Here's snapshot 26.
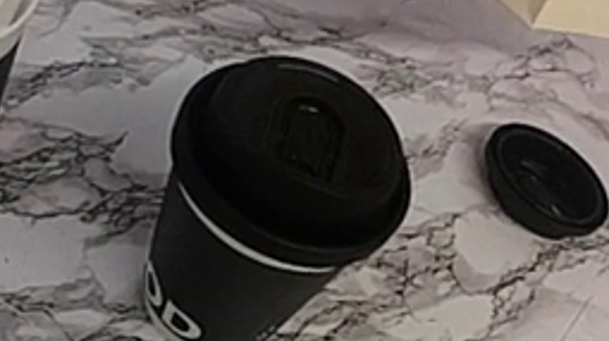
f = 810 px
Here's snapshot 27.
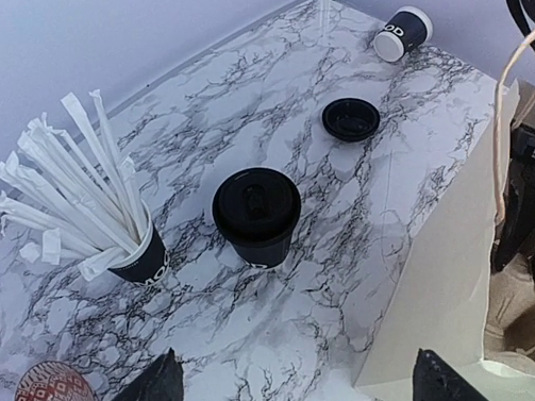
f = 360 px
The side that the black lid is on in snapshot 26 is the right.
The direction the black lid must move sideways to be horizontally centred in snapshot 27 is left.
